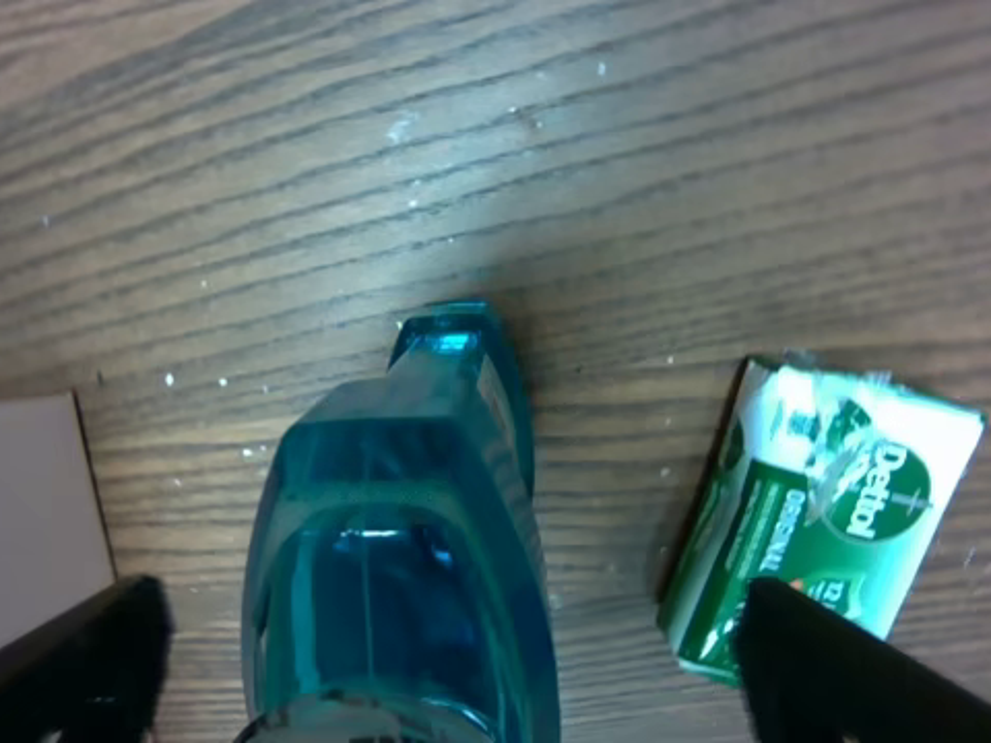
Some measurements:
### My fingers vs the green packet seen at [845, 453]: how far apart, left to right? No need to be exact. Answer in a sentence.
Measured sideways from the fingers, the position of the green packet is 10 centimetres right.

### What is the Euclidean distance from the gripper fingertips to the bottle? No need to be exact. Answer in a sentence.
The Euclidean distance from the gripper fingertips to the bottle is 2 centimetres.

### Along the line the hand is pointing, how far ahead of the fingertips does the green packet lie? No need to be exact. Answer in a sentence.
Projected onto the approach axis, the distance from the fingertips to the green packet comes to 7 centimetres.

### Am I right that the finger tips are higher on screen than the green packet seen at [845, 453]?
No.

